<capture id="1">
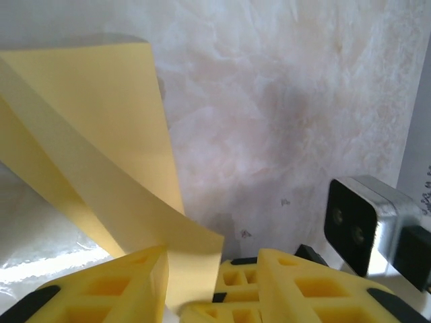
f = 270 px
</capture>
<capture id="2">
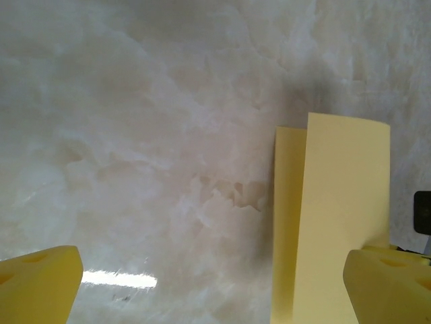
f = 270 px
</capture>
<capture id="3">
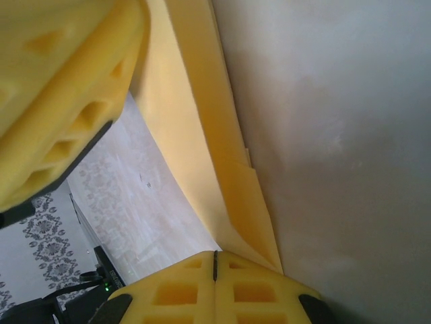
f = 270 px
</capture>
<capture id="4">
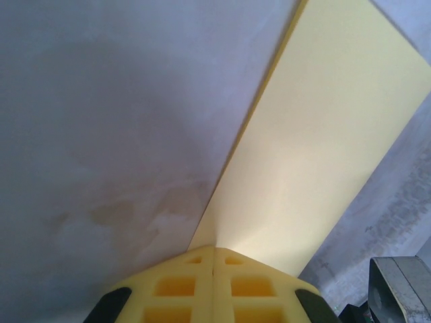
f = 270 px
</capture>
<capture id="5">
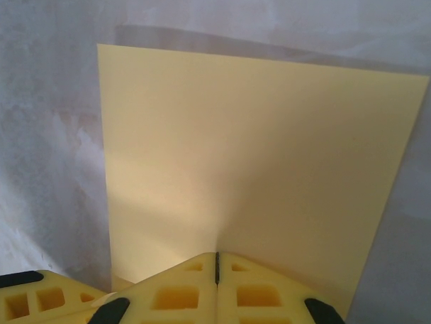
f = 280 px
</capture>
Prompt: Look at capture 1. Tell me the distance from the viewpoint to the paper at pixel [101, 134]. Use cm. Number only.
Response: 11.0

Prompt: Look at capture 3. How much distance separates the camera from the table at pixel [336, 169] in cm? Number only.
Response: 5.0

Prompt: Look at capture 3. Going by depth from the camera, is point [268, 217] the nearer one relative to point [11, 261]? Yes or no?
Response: Yes.

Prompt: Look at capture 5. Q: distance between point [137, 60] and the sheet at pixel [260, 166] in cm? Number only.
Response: 5.8

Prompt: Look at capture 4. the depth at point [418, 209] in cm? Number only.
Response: 29.0

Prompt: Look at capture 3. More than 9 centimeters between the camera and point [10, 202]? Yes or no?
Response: No.

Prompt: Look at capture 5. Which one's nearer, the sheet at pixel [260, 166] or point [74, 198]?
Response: sheet at pixel [260, 166]

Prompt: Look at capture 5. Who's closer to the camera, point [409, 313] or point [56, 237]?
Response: point [409, 313]

